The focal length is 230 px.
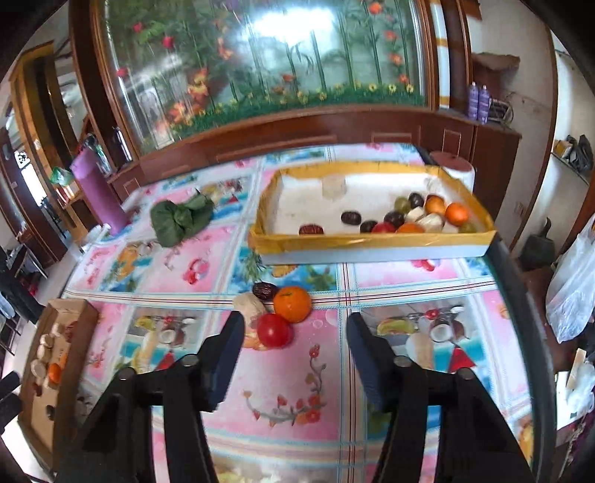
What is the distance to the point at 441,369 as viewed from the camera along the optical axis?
0.150 metres

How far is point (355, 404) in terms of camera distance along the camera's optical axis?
0.151m

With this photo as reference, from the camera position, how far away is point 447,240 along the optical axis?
0.202 m

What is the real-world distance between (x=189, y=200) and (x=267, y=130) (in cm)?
86.3

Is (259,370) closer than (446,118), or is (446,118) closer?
(259,370)

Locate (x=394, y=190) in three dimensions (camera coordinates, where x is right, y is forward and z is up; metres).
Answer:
(0.160, 0.332, 0.106)

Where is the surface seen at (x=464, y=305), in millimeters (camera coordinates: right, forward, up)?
(176, 184, -51)

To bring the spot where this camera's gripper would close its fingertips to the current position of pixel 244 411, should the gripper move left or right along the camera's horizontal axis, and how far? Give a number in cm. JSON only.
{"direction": "left", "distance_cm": 4.4}

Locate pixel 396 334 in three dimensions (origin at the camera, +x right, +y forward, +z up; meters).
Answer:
(0.093, 0.185, -0.071)

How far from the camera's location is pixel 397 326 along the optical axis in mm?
190

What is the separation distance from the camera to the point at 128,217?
46.5cm

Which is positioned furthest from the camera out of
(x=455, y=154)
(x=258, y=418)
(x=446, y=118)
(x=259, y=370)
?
(x=455, y=154)

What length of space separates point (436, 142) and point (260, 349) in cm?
132.3

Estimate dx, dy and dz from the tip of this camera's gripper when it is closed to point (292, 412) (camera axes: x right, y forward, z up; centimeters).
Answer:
(-0.2, 2.6, -9.0)

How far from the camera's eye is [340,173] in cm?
34.9

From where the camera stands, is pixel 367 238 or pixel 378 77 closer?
pixel 367 238

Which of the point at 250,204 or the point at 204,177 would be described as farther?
the point at 204,177

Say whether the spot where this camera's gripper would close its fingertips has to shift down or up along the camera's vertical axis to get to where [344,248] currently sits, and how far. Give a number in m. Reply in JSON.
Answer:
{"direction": "up", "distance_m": 0.044}

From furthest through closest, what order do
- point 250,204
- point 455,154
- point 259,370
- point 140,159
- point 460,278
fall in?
1. point 140,159
2. point 455,154
3. point 250,204
4. point 460,278
5. point 259,370

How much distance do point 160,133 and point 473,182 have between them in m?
1.738

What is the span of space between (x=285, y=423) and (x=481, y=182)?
1.465 metres

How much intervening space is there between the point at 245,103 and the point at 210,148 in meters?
0.315

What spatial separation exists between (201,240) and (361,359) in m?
0.303

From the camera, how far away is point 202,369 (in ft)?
0.232

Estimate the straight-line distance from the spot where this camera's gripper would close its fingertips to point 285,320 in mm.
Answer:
75

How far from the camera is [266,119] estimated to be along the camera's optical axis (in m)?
0.981

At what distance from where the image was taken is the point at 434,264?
228 millimetres
